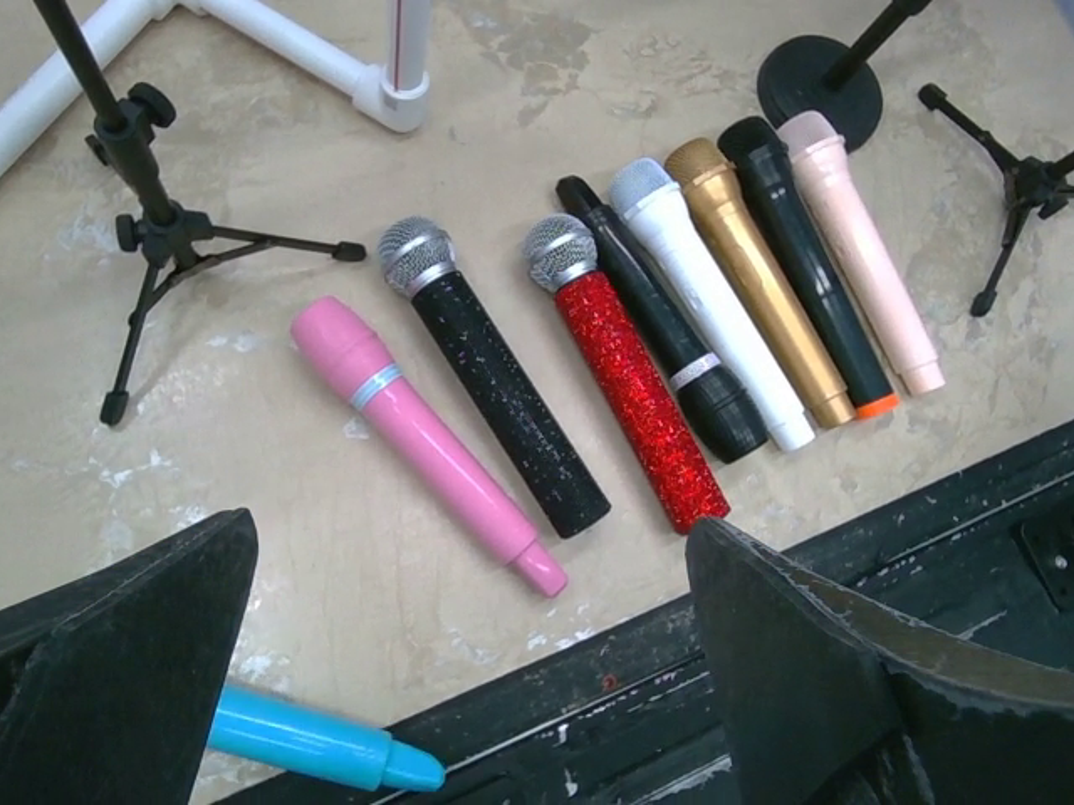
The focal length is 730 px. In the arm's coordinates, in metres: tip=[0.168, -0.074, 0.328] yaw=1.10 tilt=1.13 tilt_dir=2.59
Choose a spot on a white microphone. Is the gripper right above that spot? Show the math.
White microphone: pixel (646, 200)
Spot straight below the gripper: (404, 586)
Offset right in the image: about 0.154 m
Offset up in the image: about 0.262 m
Image right, in the arm's axes = (cos(yaw), sin(yaw)) = (cos(1.10), sin(1.10)) = (0.454, 0.891)
Image up, in the arm's axes = (-sin(yaw), cos(yaw)) = (-0.891, 0.454)
Move = offset right * image right + offset up * image up = 0.154 * (0.454, 0.891) + 0.262 * (-0.891, 0.454) = (-0.164, 0.256) m
Goal = tip + move = (0.168, -0.074) + (-0.164, 0.256) = (0.004, 0.182) m
Distance to move = sqrt((-0.164)^2 + 0.256^2) = 0.304 m
Lined up (within 0.02 m)? 0.304 >= 0.02, so no
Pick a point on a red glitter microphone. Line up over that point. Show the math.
Red glitter microphone: pixel (557, 247)
Spot straight below the gripper: (404, 586)
Offset right in the image: about 0.090 m
Offset up in the image: about 0.218 m
Image right, in the arm's axes = (cos(yaw), sin(yaw)) = (cos(1.10), sin(1.10)) = (0.454, 0.891)
Image up, in the arm's axes = (-sin(yaw), cos(yaw)) = (-0.891, 0.454)
Move = offset right * image right + offset up * image up = 0.090 * (0.454, 0.891) + 0.218 * (-0.891, 0.454) = (-0.153, 0.179) m
Goal = tip + move = (0.168, -0.074) + (-0.153, 0.179) = (0.015, 0.105) m
Distance to move = sqrt((-0.153)^2 + 0.179^2) = 0.235 m
Lined up before moving (within 0.02 m)? 0.235 >= 0.02, so no
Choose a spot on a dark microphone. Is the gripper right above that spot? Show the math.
Dark microphone: pixel (415, 247)
Spot straight below the gripper: (404, 586)
Offset right in the image: about -0.005 m
Offset up in the image: about 0.208 m
Image right, in the arm's axes = (cos(yaw), sin(yaw)) = (cos(1.10), sin(1.10)) = (0.454, 0.891)
Image up, in the arm's axes = (-sin(yaw), cos(yaw)) = (-0.891, 0.454)
Move = offset right * image right + offset up * image up = -0.005 * (0.454, 0.891) + 0.208 * (-0.891, 0.454) = (-0.188, 0.090) m
Goal = tip + move = (0.168, -0.074) + (-0.188, 0.090) = (-0.020, 0.016) m
Distance to move = sqrt((-0.188)^2 + 0.090^2) = 0.208 m
Lined up (within 0.02 m)? 0.208 >= 0.02, so no
